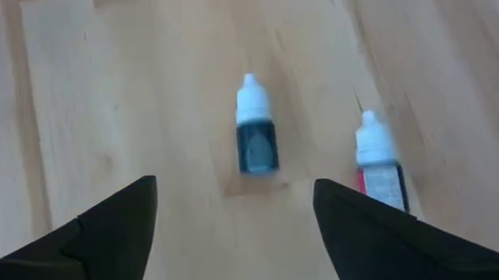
Compute the lateral displacement of the teal-filled vial at pixel 257,137 from the center of the fingertips.
right: 1.3 cm
How big is the gap between the gripper tips and the red-labelled vial at pixel 377,167?
about 7.6 cm
Distance from the jaw tips to the teal-filled vial at pixel 257,137 along the approach axis?
about 4.7 cm
